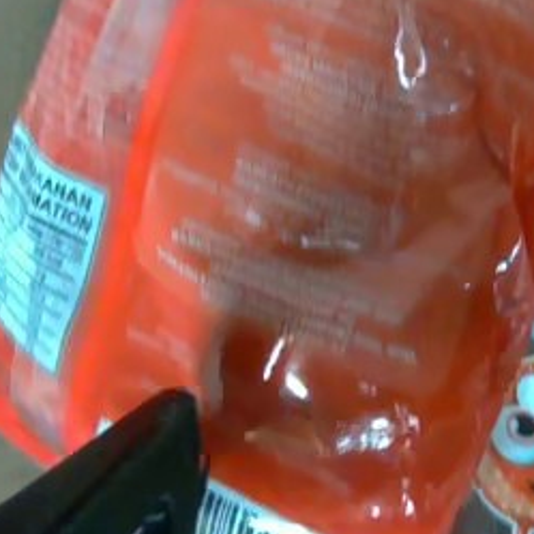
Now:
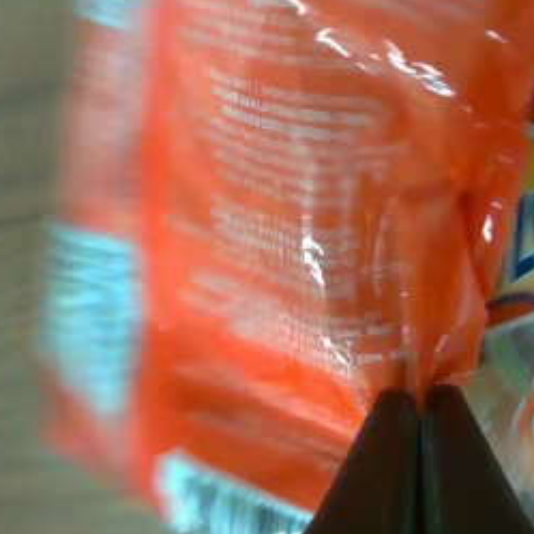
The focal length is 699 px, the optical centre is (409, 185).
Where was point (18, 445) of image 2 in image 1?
out of view
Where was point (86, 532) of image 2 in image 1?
out of view
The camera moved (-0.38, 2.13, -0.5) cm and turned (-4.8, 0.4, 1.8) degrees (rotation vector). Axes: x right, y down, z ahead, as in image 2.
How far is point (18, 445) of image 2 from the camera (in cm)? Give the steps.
Match in image 1: out of view, so can't triangulate
Depth by eye ≈ 19.5 cm
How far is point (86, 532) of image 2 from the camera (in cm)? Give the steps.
Match in image 1: out of view, so can't triangulate
Depth by eye ≈ 19.0 cm
